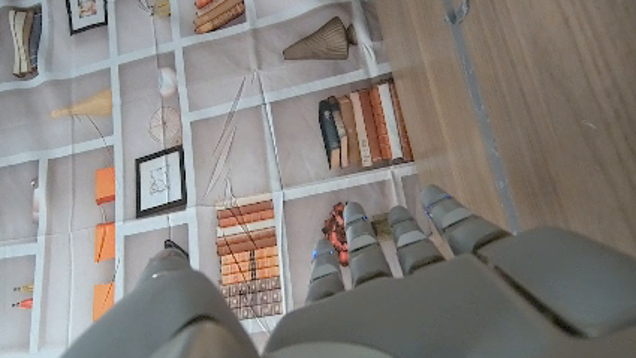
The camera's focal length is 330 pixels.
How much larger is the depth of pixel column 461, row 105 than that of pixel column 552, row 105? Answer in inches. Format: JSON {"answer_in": 4.8}
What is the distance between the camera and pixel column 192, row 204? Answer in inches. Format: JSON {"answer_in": 23.0}
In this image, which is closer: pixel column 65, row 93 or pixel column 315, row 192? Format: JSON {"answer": "pixel column 315, row 192"}
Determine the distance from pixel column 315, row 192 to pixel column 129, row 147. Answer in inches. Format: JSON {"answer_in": 14.5}
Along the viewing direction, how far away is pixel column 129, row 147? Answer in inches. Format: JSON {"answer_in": 24.8}
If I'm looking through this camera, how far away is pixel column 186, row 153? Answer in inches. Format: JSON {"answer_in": 24.1}
